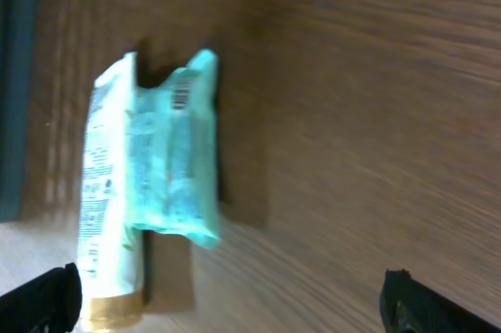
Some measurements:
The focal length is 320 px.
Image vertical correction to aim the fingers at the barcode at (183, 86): up
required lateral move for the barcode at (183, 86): left
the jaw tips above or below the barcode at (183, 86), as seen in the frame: below
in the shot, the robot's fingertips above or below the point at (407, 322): above
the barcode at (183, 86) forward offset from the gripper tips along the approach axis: 14.7 centimeters
